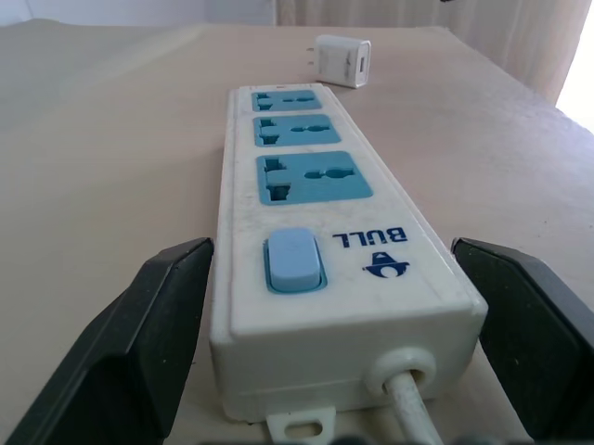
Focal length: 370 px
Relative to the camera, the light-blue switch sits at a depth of 8 cm.
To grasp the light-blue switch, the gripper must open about 1 cm.
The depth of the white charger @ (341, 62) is 31 cm.
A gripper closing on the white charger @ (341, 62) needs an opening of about 5 cm.
